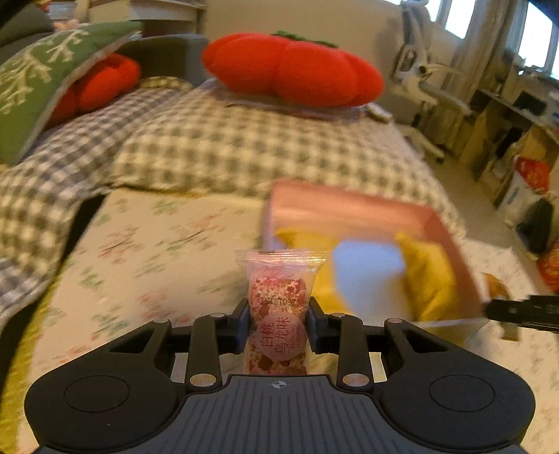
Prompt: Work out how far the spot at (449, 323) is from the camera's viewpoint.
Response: 20.4 cm

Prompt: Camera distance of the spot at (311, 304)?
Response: 12.9 cm

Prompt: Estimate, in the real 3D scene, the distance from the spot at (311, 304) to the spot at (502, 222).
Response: 181.3 cm

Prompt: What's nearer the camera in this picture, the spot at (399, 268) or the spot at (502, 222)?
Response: the spot at (399, 268)

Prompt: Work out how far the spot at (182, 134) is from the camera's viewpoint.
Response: 32.4 cm

